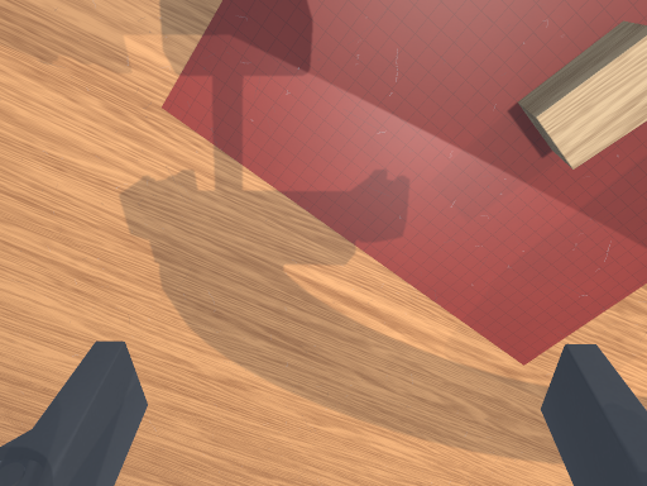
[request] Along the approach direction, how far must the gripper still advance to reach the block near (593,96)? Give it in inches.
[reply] Approx. 5.9 in.
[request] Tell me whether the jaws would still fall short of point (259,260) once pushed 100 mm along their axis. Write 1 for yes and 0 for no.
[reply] 1
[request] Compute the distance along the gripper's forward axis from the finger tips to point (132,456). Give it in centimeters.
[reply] 17.7 cm ahead.
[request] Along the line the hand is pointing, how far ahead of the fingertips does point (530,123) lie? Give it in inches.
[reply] Roughly 7.0 in ahead of the tips.
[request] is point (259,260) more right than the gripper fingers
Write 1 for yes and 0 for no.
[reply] 0
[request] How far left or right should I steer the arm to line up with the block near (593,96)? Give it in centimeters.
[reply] Around 11.9 cm to the right.
